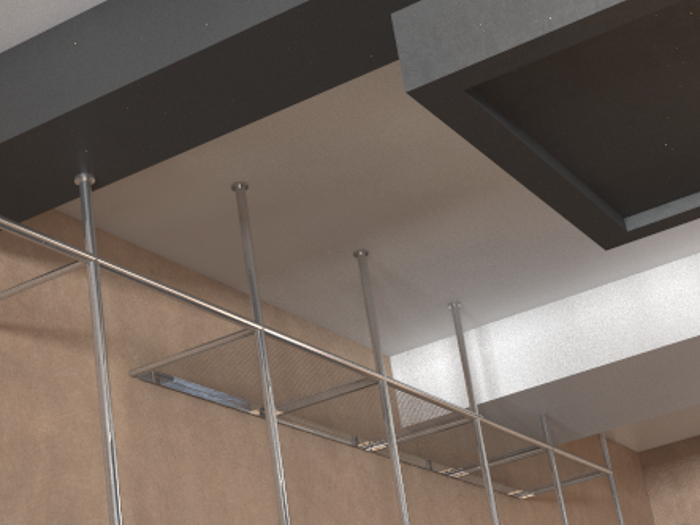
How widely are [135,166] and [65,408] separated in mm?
626

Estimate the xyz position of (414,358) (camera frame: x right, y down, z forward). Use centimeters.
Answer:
(21, 31, 452)

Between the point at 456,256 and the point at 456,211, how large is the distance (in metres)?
0.31

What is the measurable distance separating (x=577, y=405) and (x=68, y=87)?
249 centimetres

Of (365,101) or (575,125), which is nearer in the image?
(575,125)

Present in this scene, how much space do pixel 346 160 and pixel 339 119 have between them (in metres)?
0.20

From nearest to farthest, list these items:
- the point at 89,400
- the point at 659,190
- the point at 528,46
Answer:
1. the point at 528,46
2. the point at 659,190
3. the point at 89,400

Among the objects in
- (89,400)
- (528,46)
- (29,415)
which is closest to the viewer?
(528,46)

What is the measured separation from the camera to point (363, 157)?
3.25 m

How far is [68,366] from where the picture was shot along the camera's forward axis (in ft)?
10.2

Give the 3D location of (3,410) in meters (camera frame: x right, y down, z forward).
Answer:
(-0.70, 0.30, 2.89)

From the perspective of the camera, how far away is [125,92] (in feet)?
8.17

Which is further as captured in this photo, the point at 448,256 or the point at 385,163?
the point at 448,256

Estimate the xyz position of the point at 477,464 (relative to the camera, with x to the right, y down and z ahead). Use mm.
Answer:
(423, 670, 4624)

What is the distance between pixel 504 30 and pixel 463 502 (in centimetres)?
311

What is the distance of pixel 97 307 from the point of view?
2.64m

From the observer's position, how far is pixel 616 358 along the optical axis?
13.7 ft

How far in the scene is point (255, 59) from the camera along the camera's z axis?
2.45 m

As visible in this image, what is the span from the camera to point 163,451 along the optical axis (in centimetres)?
332

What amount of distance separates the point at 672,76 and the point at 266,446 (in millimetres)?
2021

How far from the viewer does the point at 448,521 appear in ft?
15.0

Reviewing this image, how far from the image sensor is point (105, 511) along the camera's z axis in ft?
10.0

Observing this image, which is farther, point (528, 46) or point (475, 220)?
point (475, 220)
